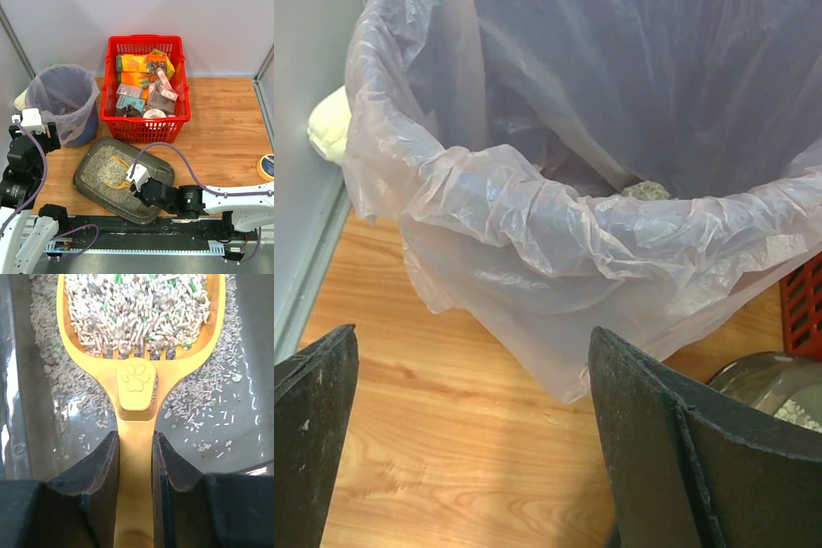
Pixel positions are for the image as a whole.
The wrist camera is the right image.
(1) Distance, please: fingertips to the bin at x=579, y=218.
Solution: around 2 inches
